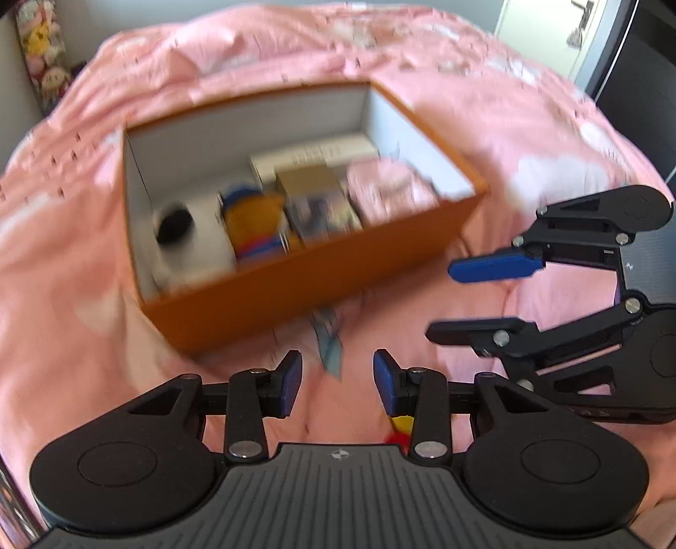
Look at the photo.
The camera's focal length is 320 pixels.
Query: does the spot at (385, 365) sit closer to the lens than the spot at (107, 113) does
[A] Yes
[B] No
Result: A
Query: Please give distance of the spot at (558, 383) from the spot at (107, 113).
[A] 119 centimetres
[B] 66 centimetres
Result: B
Query: what is distance of the spot at (234, 354) to the camera
[A] 8 centimetres
[B] 14 centimetres
[C] 44 centimetres
[D] 25 centimetres
Result: D
